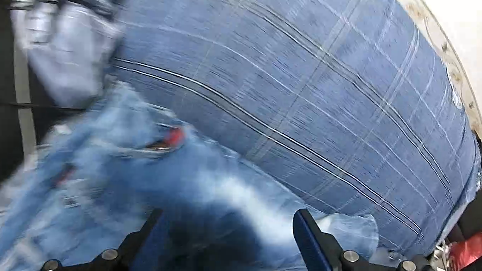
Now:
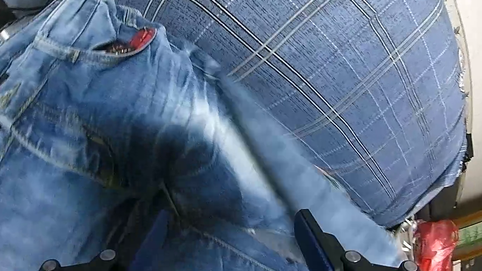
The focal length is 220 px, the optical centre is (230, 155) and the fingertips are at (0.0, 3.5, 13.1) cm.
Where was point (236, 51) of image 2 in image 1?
[248, 135]
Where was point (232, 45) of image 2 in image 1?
[244, 132]
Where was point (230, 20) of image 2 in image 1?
[240, 111]
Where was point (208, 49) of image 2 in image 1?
[226, 137]
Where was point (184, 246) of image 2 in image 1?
out of view
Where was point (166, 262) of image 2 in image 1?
out of view
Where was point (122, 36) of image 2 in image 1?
[161, 135]
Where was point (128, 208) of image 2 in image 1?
[178, 262]
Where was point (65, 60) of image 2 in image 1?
[122, 157]
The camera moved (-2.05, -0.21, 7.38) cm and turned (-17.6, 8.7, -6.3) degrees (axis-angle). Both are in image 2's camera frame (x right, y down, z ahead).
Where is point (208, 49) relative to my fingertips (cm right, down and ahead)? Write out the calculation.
In image 1: (226, 137)
Lens distortion: too large to triangulate
Depth ≈ 29.0 cm
Right of the camera ≈ -3.1 cm
Down from the camera ≈ -15.3 cm
From the fingertips = (right, down, depth) - fingertips = (-3.1, -15.3, 29.0) - (0.0, 3.5, 13.1) = (-3.1, -18.8, 15.9) cm
Would the fingertips close on that exact spot? no
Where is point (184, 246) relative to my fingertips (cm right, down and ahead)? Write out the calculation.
In image 1: out of view, so can't triangulate
Depth ≈ 19.2 cm
Right of the camera ≈ -4.3 cm
Down from the camera ≈ 8.6 cm
From the fingertips = (right, down, depth) - fingertips = (-4.3, 8.6, 19.2) - (0.0, 3.5, 13.1) = (-4.3, 5.1, 6.1) cm
Would the fingertips close on that exact spot? no
